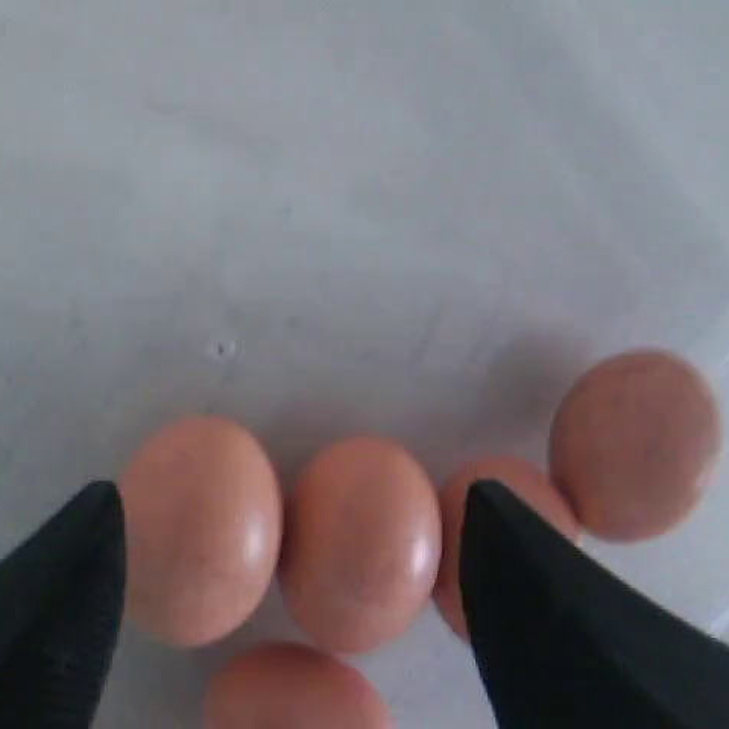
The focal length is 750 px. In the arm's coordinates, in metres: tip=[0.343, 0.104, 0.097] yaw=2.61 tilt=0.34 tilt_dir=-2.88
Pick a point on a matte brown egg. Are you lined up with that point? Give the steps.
Matte brown egg: at (517, 474)
Where the gripper would land: (250, 455)
Offset right in the picture ≈ 0.080 m
Offset up in the picture ≈ -0.016 m
Picture right, in the arm's axes = (cos(yaw), sin(yaw)) = (cos(2.61), sin(2.61)) = (-0.862, 0.507)
Picture up, in the arm's axes = (-sin(yaw), cos(yaw)) = (-0.507, -0.862)
Move = offset right * picture right + offset up * picture up = 0.080 * (-0.862, 0.507) + (-0.016) * (-0.507, -0.862) = (-0.061, 0.054) m
Goal = tip + move = (0.343, 0.104) + (-0.061, 0.054) = (0.282, 0.158) m
Distance to move = sqrt((-0.061)^2 + 0.054^2) = 0.081 m
Lined up (within 0.02 m)? 0.081 >= 0.02, so no
